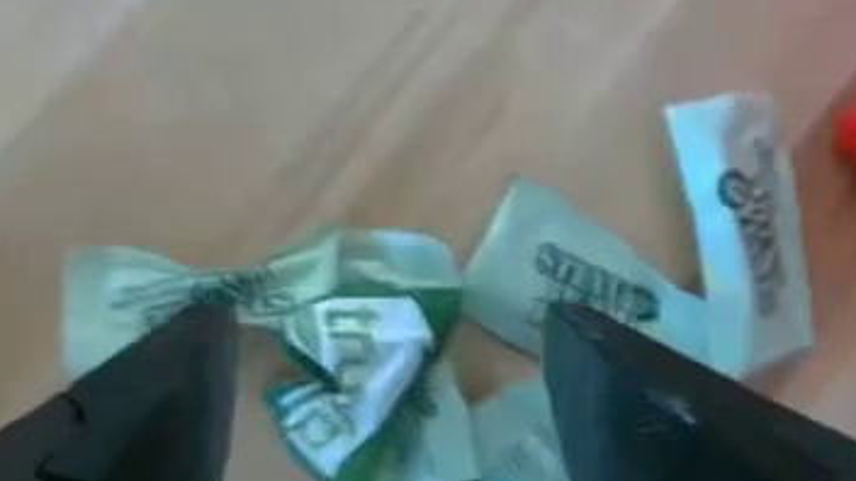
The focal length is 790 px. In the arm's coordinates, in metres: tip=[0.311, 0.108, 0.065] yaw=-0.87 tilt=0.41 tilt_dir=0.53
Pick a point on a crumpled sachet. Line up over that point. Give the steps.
Crumpled sachet: pixel (363, 370)
Going straight down, the gripper lands at: (366, 312)
Gap right in the image ≈ 0.000 m
Gap up in the image ≈ -0.011 m
Image right, in the arm's axes = (cos(yaw), sin(yaw)) = (cos(-0.87), sin(-0.87)) = (0.645, -0.764)
Image up, in the arm's axes = (-sin(yaw), cos(yaw)) = (0.764, 0.645)
Move = gap right × image right + gap up × image up = 0.000 × (0.645, -0.764) + (-0.011) × (0.764, 0.645) = (-0.008, -0.007) m
Target = tip + move = (0.311, 0.108) + (-0.008, -0.007) = (0.303, 0.101) m
Length of the move = √((-0.008)² + (-0.007)²) = 0.011 m
Lined up to begin with (within 0.02 m)? 0.011 < 0.02, so yes
